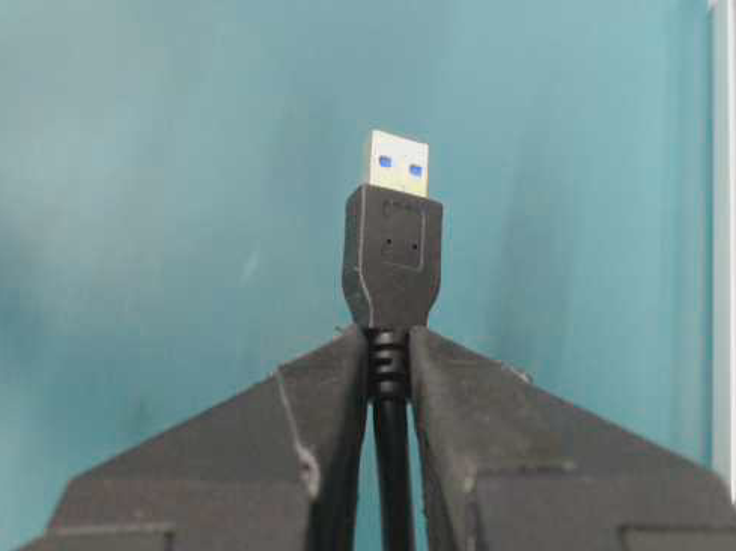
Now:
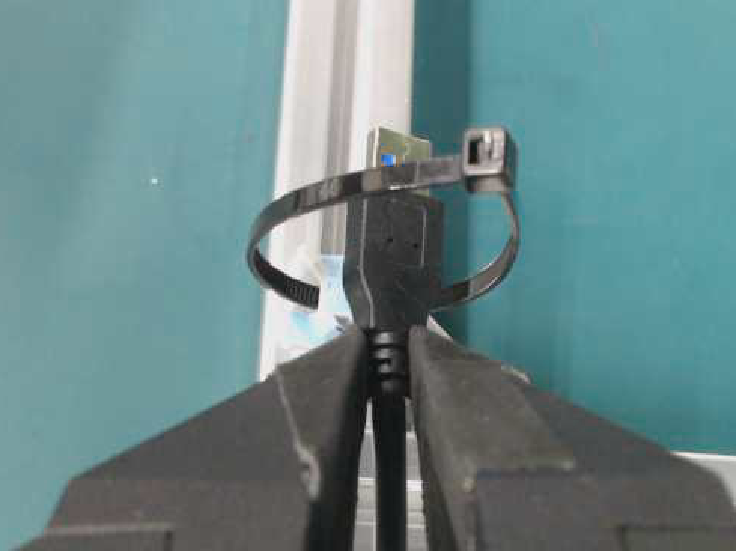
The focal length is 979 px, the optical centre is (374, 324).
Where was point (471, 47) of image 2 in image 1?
out of view
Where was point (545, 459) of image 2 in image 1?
on the gripper
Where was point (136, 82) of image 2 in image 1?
out of view
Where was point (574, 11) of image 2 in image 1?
out of view
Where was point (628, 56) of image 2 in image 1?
out of view
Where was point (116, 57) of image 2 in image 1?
out of view
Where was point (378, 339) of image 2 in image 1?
moved
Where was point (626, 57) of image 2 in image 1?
out of view
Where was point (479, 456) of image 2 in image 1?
on the gripper
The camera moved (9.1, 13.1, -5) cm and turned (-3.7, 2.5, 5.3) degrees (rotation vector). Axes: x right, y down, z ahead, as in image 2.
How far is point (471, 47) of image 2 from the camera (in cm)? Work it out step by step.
In image 1: out of view, so can't triangulate
Depth ≈ 27.4 cm
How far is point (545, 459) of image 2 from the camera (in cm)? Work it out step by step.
In image 1: it moves with the camera, so can't triangulate
Depth ≈ 8.5 cm
